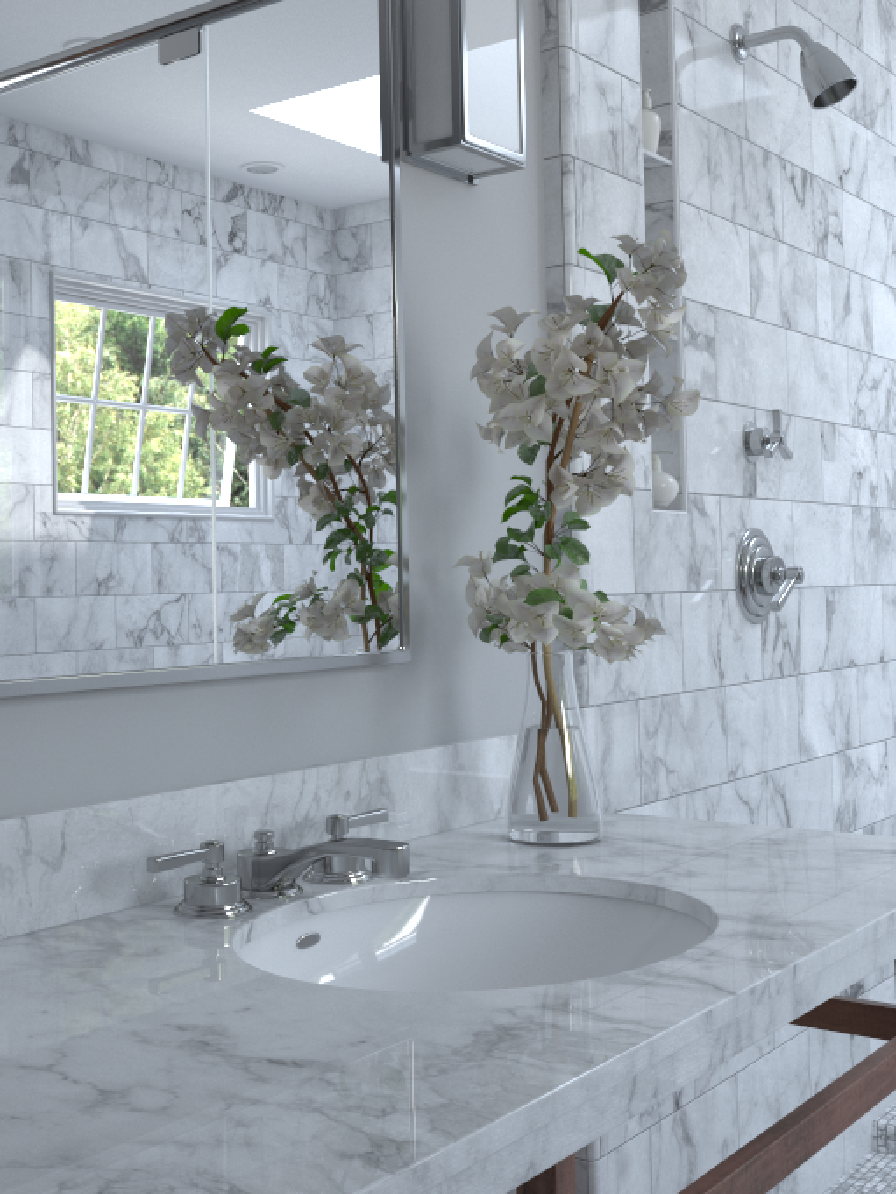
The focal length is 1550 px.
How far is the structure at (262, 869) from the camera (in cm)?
162.5
